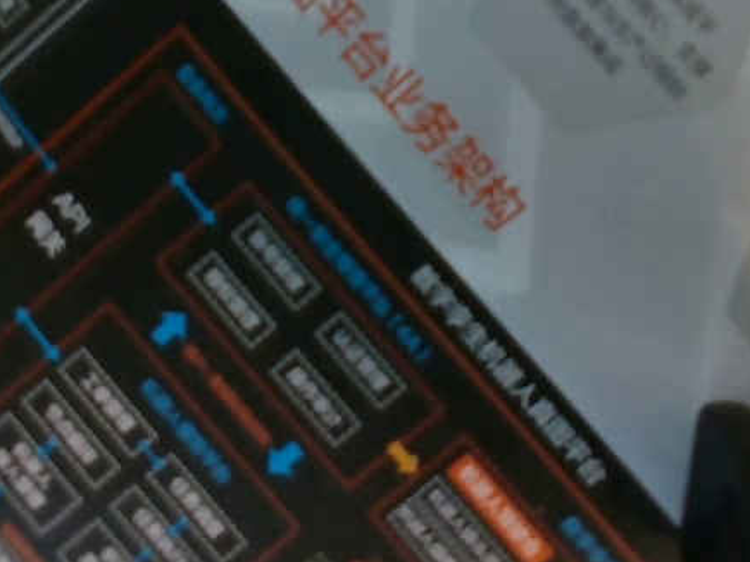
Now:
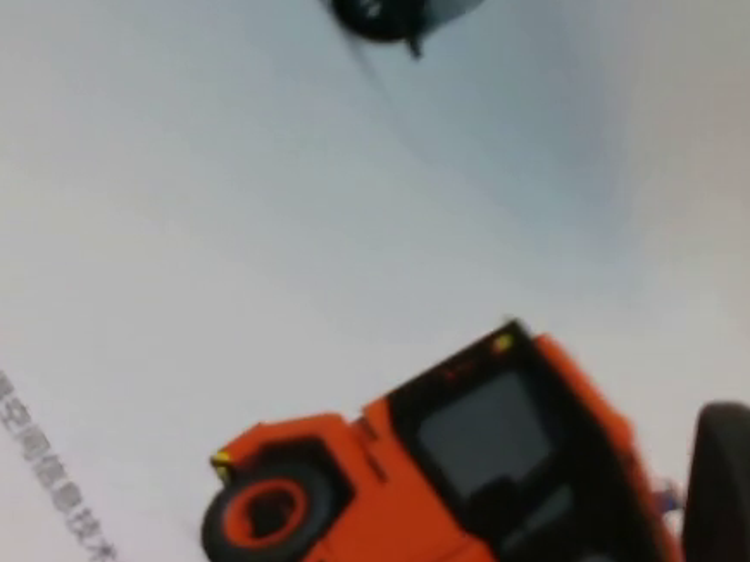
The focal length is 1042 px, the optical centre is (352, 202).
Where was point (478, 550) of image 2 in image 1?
out of view
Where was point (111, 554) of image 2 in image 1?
out of view
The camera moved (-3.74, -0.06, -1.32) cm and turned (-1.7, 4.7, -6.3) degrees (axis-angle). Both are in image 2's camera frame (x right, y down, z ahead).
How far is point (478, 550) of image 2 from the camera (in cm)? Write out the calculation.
Match in image 1: out of view, so can't triangulate
Estimated depth ≈ 15.7 cm
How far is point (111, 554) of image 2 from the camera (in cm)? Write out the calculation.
Match in image 1: out of view, so can't triangulate
Estimated depth ≈ 16.4 cm
